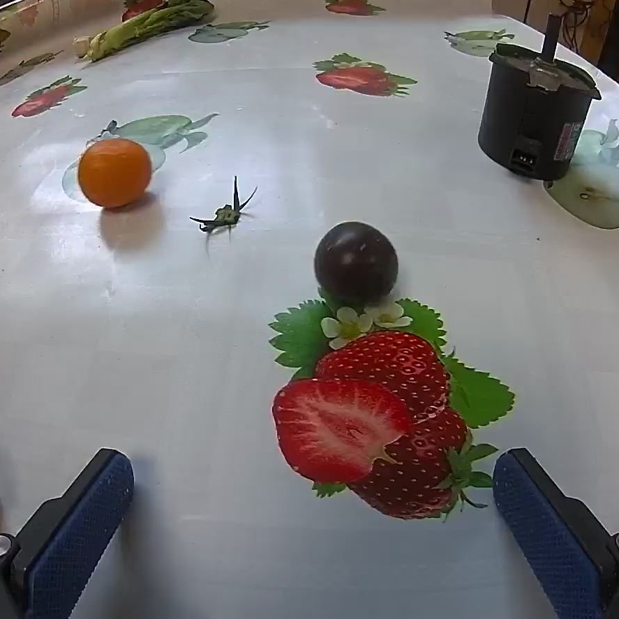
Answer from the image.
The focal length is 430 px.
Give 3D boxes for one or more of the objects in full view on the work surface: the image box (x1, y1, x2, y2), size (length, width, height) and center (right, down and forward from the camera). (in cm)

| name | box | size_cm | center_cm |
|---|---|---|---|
| dark purple plum | [314, 221, 398, 307] | [2.7, 1.9, 2.2] | [1.5, -1.4, 14.3] |

